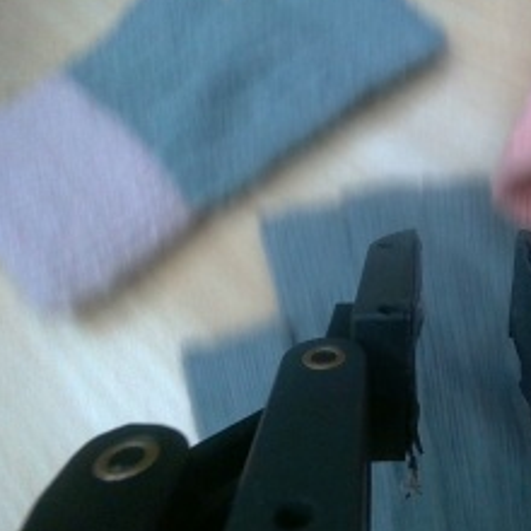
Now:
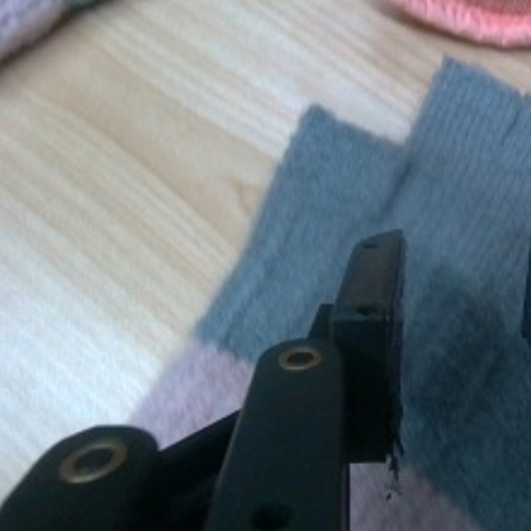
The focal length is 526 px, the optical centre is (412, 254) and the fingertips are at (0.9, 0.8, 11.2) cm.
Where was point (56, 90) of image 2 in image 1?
[188, 294]
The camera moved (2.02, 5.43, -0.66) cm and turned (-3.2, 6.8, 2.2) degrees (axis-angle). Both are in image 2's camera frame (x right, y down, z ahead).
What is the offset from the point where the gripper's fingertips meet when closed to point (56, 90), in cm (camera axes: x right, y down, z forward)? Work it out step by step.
Same point in image 1: (188, 294)
Lens distortion: small
Without the rotation = (188, 294) rotated by (3.2, -6.8, -2.2) degrees = (112, 276)
Parallax in y = 276 - 90 = 186 px
Pixels from centre = 276 - 254 = 22 px
Depth = (focal length · move down - pixels from centre · move ahead) / parallax = (526 · 5.43 - 22 · (-0.66)) / 186 = (2856.18 - (-14.52)) / 186 = 2870.7 / 186 = 15.4 cm
Right of the camera ≈ -10.6 cm
Down from the camera ≈ -4.9 cm
From the fingertips = (right, down, depth) - fingertips = (-10.6, -4.9, 15.4) - (0.9, 0.8, 11.2) = (-11.5, -5.7, 4.2) cm
Between the fingers? no
